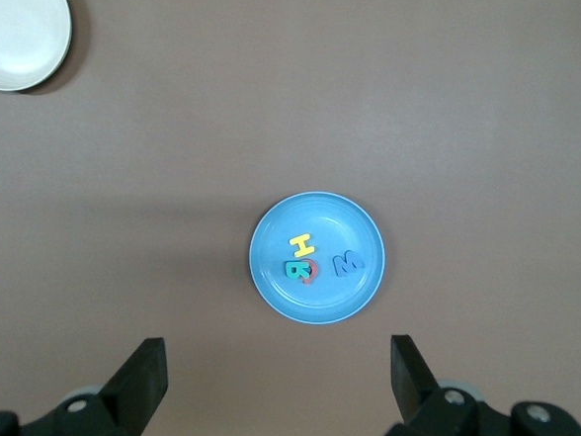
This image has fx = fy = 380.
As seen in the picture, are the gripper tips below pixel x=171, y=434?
no

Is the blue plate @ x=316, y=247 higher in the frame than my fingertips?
yes

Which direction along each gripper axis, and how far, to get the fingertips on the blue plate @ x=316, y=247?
right 33 millimetres / down 56 millimetres / forward 406 millimetres

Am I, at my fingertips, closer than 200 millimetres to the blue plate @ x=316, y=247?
no

